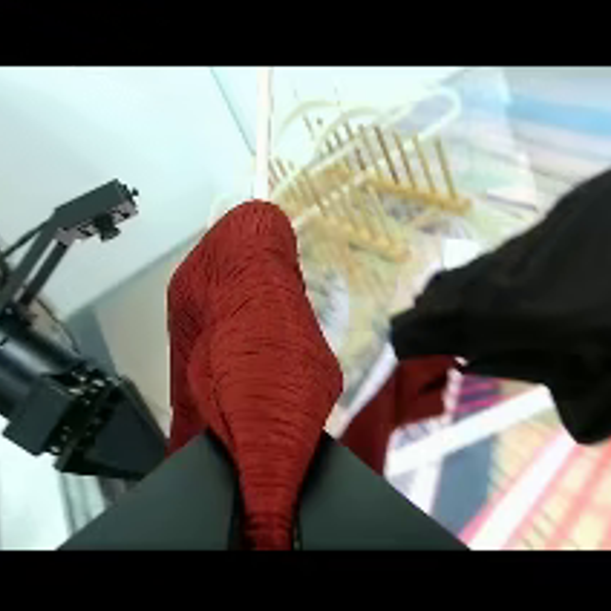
Can you tell me which is farther away, the point at (21, 214) or the point at (485, 525)? point at (21, 214)
How far is the point at (47, 168) away from the point at (358, 214) in cm? Leave out the unit. 53.5
Which is farther from the spot the photo was taken from, the point at (500, 283) or the point at (96, 90)? point at (96, 90)
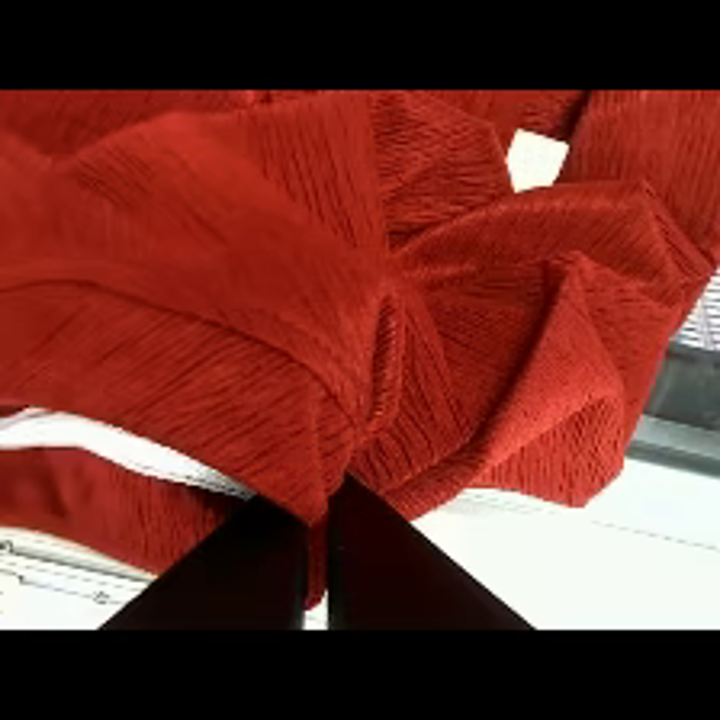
Can you tell me which is farther away, the point at (467, 605) or the point at (715, 531)? point at (715, 531)
How far is the point at (711, 519) away from the point at (715, 531) in cm? Leave out the unit. 0.7
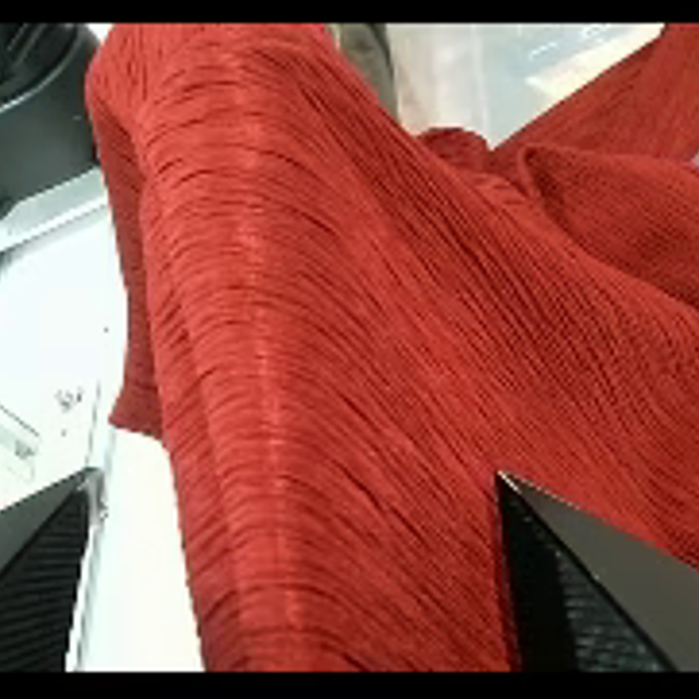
Can you tell me which is farther away, the point at (395, 55) or the point at (9, 426)? point at (395, 55)
How far is the point at (399, 63) away from the point at (612, 229) in cm? Leave out the unit. 27.1
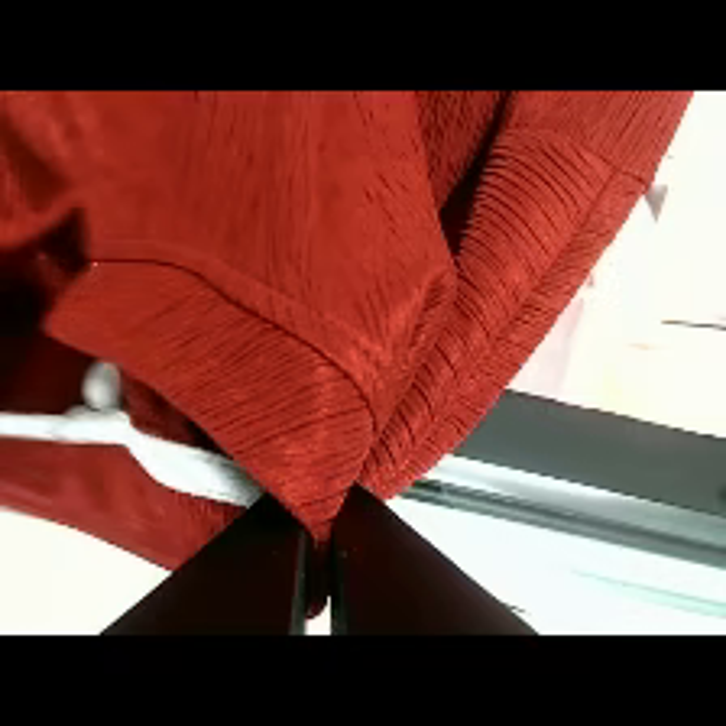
How far is the point at (691, 406) away from the point at (721, 332) in cm? Leave out the unit. 3.4
